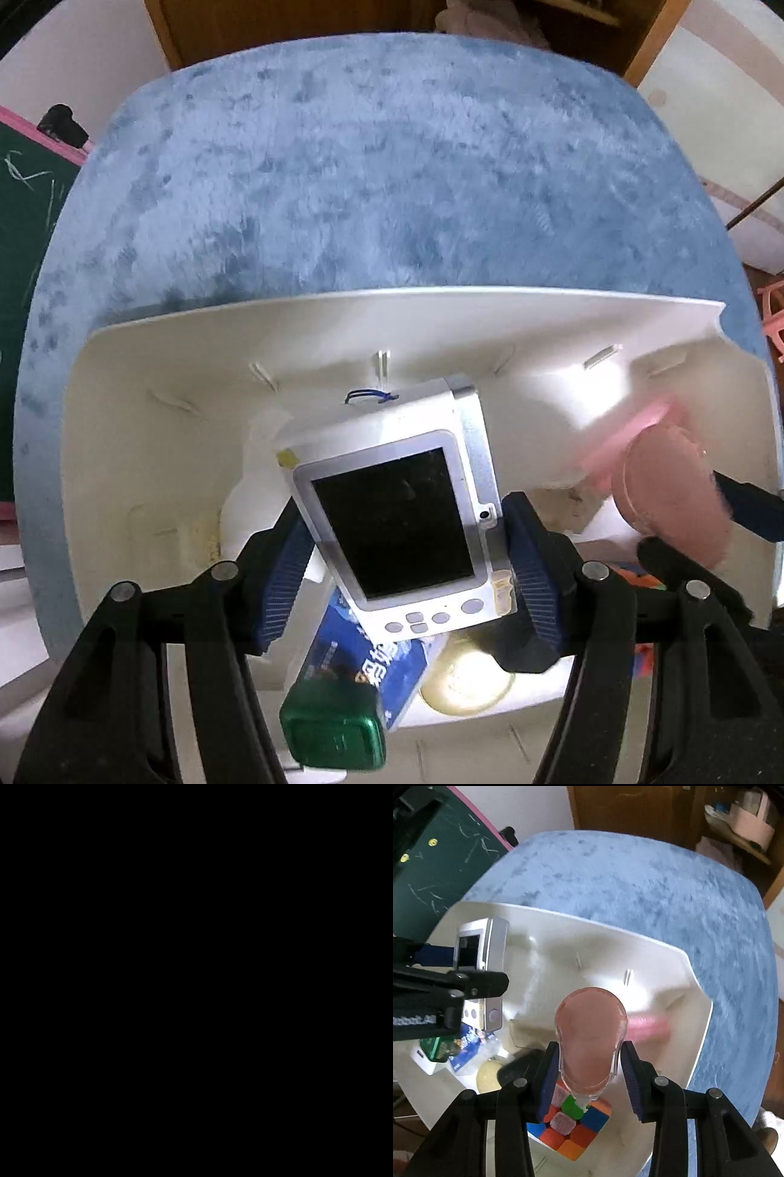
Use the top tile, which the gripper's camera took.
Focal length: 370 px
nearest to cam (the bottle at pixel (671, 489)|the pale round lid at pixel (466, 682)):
the bottle
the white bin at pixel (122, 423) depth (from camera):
132 millimetres
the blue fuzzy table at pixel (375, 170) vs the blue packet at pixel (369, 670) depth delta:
92 millimetres
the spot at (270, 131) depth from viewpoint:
230 millimetres
